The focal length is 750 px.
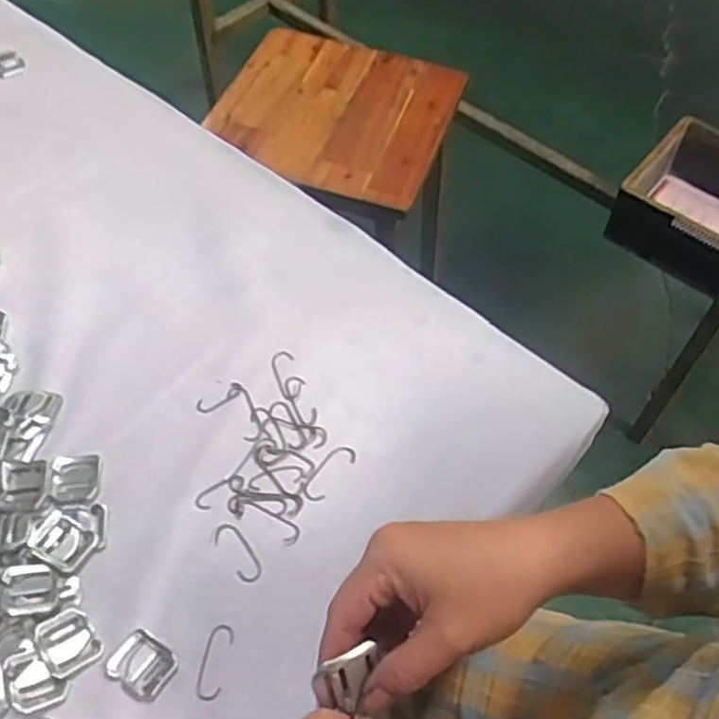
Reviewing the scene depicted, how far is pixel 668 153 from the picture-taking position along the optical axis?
1.286 meters

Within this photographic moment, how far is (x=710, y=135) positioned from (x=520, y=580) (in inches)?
46.81

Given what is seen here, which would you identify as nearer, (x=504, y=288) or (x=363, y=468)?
(x=363, y=468)

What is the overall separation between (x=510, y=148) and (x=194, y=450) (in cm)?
110.1

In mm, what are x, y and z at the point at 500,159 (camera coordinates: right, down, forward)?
(280, -394, 1479)

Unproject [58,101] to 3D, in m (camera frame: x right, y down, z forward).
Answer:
(-0.282, -0.243, 0.731)

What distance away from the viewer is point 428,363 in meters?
0.565

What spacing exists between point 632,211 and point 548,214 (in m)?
0.448

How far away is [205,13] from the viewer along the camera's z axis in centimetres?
152.6

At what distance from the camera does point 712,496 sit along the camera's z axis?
0.352m

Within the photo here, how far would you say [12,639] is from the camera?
1.436ft

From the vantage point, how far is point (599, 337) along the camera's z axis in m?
1.727

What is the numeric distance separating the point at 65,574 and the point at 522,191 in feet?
4.212

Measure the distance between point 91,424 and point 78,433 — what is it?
0.035ft

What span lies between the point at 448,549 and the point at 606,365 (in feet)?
4.989

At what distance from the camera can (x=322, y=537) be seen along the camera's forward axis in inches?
19.11

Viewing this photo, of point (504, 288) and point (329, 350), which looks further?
point (504, 288)

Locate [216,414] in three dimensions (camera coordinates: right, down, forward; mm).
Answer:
(-101, 39, 536)

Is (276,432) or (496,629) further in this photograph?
(276,432)

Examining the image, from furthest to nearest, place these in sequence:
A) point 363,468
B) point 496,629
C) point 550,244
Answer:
point 550,244 → point 363,468 → point 496,629

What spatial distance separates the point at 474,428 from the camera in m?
0.539

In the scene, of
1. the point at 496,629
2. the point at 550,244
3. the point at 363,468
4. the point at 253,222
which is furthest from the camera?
the point at 550,244

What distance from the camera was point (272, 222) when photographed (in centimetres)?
63.7
